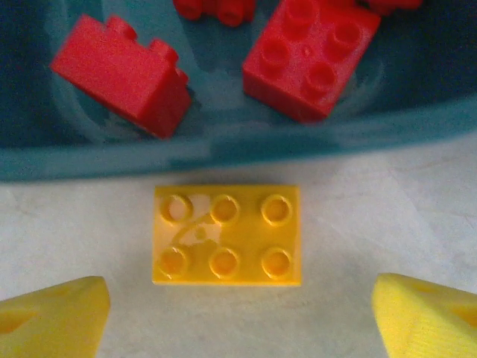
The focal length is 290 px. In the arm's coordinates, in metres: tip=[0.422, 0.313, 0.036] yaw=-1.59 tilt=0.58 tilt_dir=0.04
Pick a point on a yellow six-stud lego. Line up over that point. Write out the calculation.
Yellow six-stud lego: pixel (227, 235)
Spot straight below the gripper: (239, 290)
Error right in the picture ≈ -0.003 m
Error up in the picture ≈ 0.017 m
Picture right, in the arm's axes = (cos(yaw), sin(yaw)) = (cos(-1.59), sin(-1.59)) = (-0.019, -1.000)
Picture up, in the arm's axes = (-sin(yaw), cos(yaw)) = (1.000, -0.019)
Move = error right × picture right + error up × picture up = -0.003 × (-0.019, -1.000) + 0.017 × (1.000, -0.019) = (0.017, 0.003) m
Target = tip + move = (0.422, 0.313) + (0.017, 0.003) = (0.439, 0.316) m
Length of the move = √(0.017² + 0.003²) = 0.017 m
Lined up to begin with (within 0.02 m)? 0.017 < 0.02, so yes
